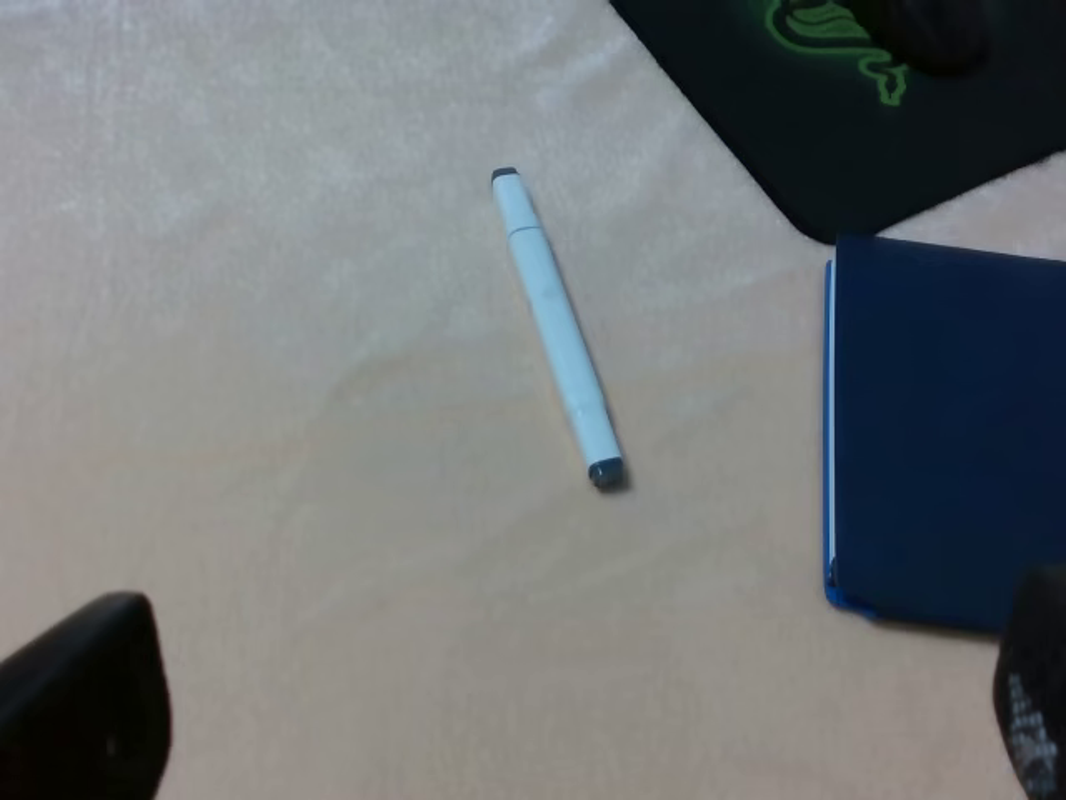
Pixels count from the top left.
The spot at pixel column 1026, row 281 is 15 millimetres above the table.
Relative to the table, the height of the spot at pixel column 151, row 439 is 0 millimetres.
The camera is 345 millimetres above the table.
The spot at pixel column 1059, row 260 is 16 millimetres above the table.
